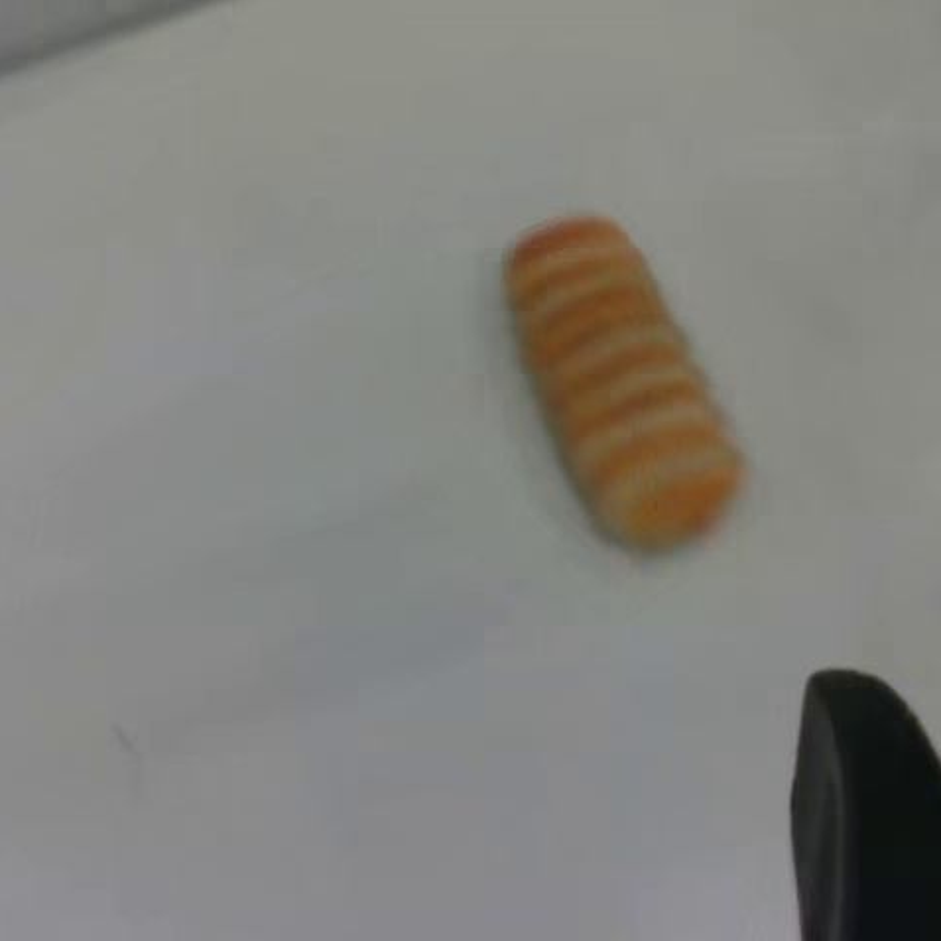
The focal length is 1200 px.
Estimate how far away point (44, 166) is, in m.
0.601
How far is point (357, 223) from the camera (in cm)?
56.2
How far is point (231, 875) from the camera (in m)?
0.429
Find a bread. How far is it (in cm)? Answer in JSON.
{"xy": [652, 457], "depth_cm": 44.4}
